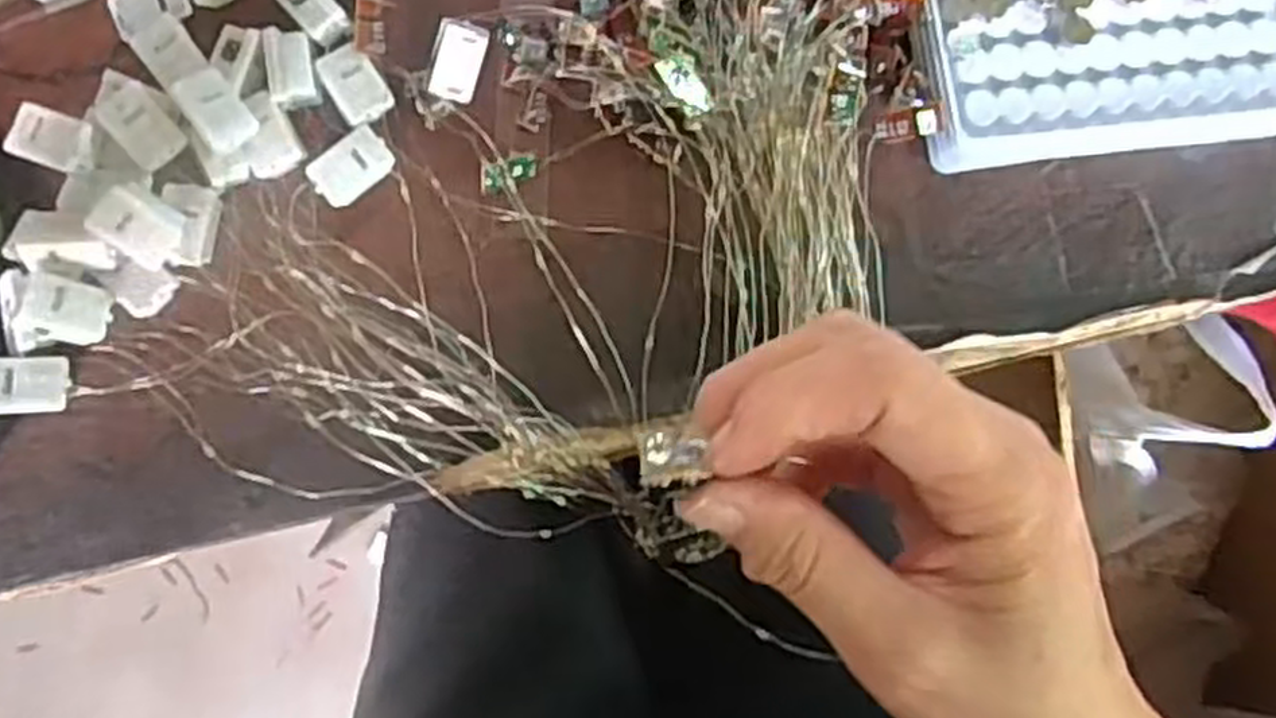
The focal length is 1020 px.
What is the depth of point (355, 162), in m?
0.348
